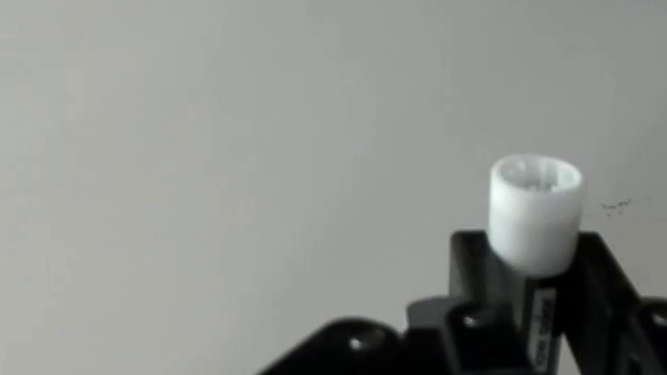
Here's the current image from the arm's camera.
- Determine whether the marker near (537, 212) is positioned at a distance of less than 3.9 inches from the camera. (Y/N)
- N
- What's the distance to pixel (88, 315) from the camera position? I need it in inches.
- Approximately 10.3 inches.
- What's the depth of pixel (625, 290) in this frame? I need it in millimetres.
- 136 millimetres from the camera.
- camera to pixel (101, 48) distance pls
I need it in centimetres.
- It's about 36.5 centimetres away.
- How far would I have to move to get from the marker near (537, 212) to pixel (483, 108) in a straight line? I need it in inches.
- approx 8.3 inches
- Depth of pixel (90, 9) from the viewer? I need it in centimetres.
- That's 38.8 centimetres.
